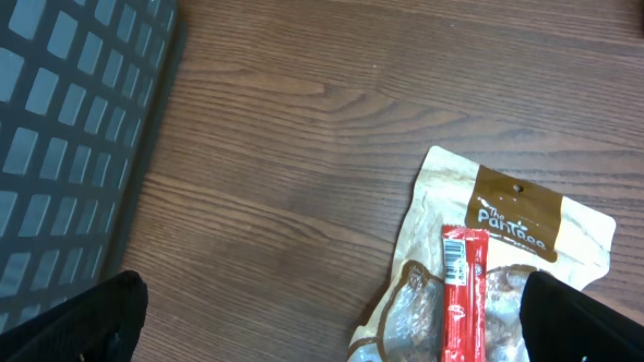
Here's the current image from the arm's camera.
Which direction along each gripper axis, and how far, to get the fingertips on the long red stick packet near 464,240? 10.2 cm to the right / 9.3 cm down / 14.2 cm forward
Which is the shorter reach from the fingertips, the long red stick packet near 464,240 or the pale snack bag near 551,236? the long red stick packet
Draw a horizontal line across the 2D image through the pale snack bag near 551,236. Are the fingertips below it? yes
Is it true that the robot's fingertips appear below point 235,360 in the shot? no
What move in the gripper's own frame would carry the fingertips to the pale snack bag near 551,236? 17.1 cm to the right / 9.3 cm down / 14.7 cm forward
